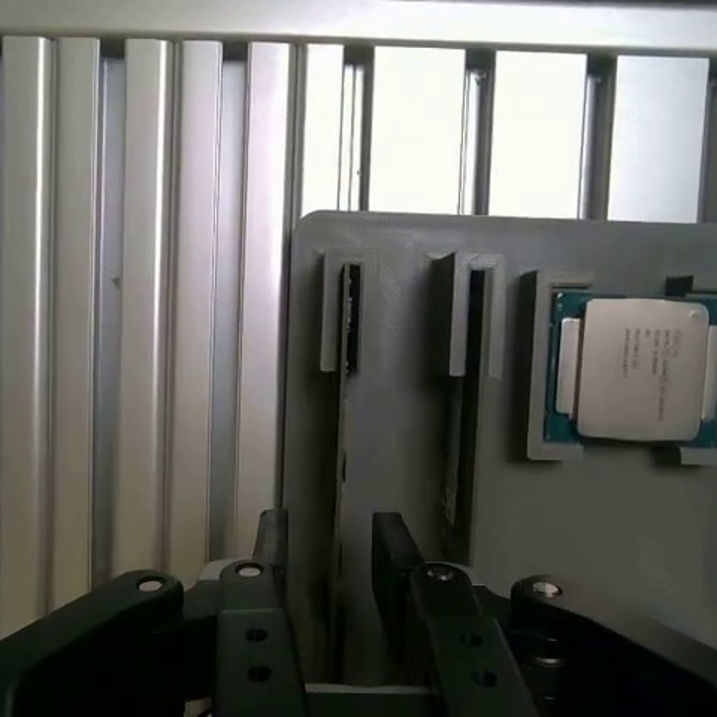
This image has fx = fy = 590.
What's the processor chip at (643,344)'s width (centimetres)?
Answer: Close to 3.7 cm.
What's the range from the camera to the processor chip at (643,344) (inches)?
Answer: I'd estimate 6.8 in.
